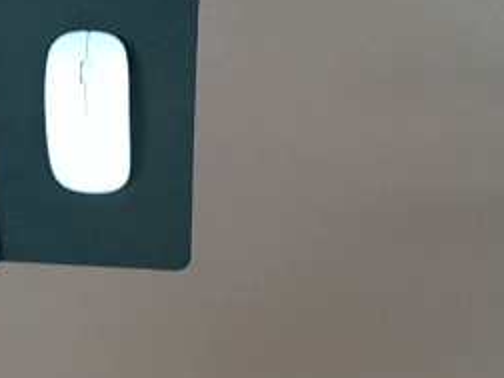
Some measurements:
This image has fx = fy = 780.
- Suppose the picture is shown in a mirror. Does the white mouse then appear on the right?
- yes
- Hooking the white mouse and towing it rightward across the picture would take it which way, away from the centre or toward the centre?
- toward the centre
